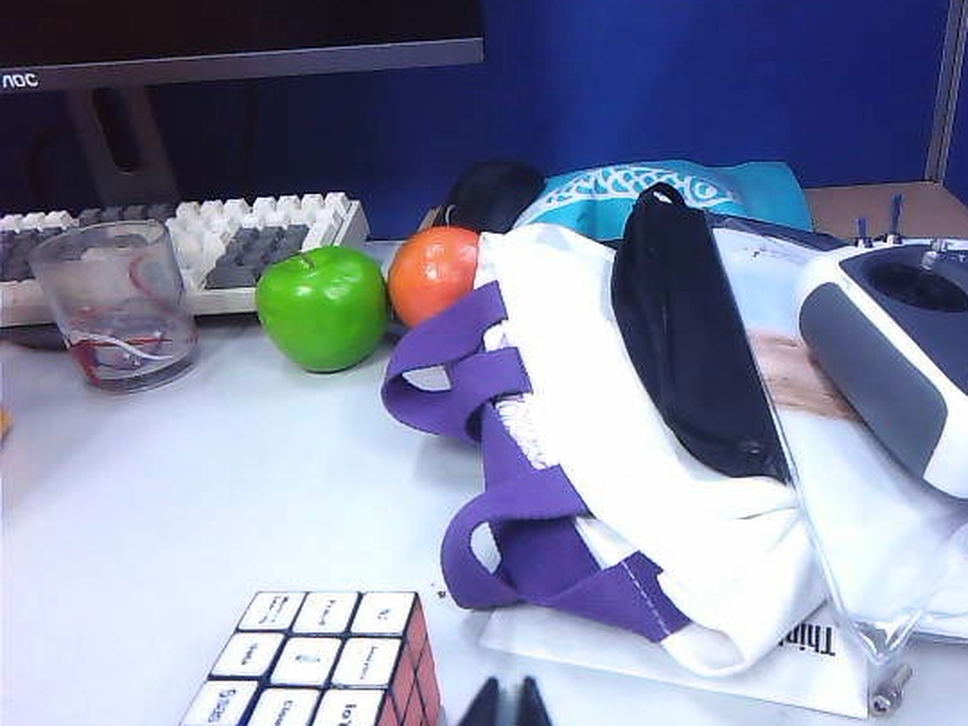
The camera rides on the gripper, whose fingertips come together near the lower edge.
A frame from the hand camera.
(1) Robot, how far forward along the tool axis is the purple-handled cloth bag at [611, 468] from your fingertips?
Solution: 8.3 inches
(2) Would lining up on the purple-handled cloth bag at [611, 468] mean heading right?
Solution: yes
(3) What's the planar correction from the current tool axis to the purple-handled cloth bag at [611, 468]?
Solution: right: 0.6 inches, down: 5.2 inches
